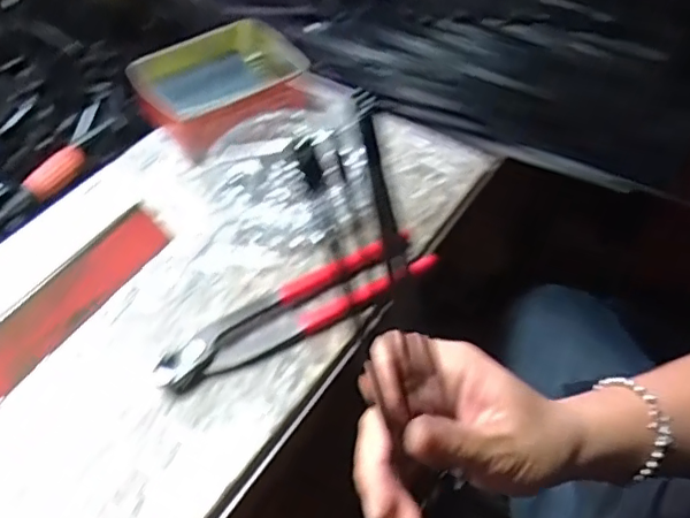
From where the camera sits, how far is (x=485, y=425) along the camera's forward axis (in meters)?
0.303

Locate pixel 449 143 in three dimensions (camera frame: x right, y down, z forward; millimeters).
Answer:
(88, -98, 559)

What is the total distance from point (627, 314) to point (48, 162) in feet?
3.153

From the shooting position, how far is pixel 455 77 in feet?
1.889

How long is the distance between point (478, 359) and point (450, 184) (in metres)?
0.235

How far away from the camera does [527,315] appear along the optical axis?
25.93 inches

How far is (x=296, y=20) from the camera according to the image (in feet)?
2.044

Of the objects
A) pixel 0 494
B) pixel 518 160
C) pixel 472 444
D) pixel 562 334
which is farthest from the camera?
pixel 562 334

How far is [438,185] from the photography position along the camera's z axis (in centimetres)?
53.1

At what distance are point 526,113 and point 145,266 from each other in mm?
332

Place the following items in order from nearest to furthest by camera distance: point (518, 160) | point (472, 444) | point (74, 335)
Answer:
point (472, 444), point (74, 335), point (518, 160)

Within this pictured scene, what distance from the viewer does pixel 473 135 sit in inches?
22.09

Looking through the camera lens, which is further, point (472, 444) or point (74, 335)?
point (74, 335)

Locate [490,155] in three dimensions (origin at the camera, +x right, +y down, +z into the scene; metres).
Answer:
(0.120, -0.085, 0.542)

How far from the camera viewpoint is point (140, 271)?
1.519 feet

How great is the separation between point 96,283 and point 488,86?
1.177 ft

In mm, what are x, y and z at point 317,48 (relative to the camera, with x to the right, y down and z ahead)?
(-24, -190, 596)

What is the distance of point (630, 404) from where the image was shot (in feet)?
1.134

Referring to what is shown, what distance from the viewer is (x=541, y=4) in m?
0.617

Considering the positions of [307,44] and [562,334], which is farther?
[562,334]

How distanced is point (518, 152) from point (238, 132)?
0.752ft

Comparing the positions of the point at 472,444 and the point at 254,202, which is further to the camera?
the point at 254,202

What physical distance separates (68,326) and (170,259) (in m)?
0.083
